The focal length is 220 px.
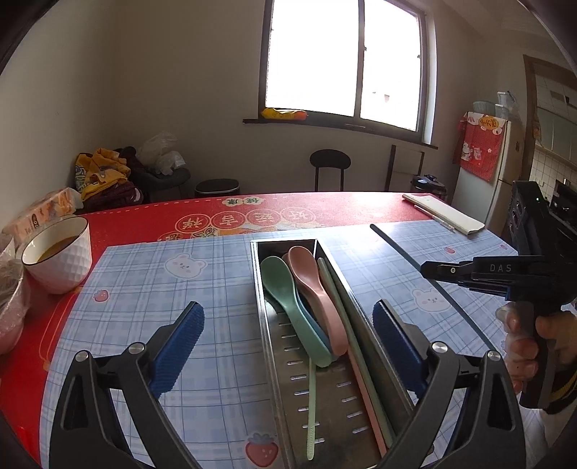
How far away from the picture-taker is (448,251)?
366 mm

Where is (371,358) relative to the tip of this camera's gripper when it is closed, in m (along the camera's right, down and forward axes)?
(0.073, 0.067, 0.032)

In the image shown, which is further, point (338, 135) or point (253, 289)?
point (338, 135)

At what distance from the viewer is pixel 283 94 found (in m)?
1.172

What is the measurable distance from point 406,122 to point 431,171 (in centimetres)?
47.0

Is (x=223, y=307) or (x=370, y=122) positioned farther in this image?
(x=370, y=122)

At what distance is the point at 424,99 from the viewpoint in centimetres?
134.2

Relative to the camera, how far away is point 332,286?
9.32 inches

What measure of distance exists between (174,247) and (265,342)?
0.254m

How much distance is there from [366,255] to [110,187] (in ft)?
2.541

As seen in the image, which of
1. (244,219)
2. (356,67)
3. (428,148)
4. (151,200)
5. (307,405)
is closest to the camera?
(307,405)

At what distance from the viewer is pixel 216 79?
912 millimetres

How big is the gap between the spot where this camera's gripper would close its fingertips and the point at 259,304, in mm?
72

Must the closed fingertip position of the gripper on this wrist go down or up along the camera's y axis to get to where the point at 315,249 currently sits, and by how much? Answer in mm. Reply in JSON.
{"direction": "up", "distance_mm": 22}

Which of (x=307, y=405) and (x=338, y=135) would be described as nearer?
(x=307, y=405)

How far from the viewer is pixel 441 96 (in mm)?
1225

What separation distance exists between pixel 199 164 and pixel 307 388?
47.03 inches

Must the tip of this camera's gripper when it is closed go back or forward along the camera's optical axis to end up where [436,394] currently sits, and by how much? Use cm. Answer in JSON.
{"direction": "back", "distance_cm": 9.1}

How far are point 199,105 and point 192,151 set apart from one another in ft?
0.855

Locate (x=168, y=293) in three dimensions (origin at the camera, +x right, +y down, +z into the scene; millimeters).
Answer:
(-149, 67, 246)

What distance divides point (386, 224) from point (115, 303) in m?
0.513

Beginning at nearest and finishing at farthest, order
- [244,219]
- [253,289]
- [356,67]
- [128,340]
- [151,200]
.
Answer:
[128,340], [253,289], [244,219], [151,200], [356,67]

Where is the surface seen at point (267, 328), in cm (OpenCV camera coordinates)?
(-1.6, 7.2, 17.2)

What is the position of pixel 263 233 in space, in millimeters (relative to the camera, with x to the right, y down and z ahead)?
(-41, -12, 393)

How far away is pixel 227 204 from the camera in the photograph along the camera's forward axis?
1.659 feet

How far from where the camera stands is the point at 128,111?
2.705ft

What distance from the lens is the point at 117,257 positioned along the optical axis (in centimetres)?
29.6
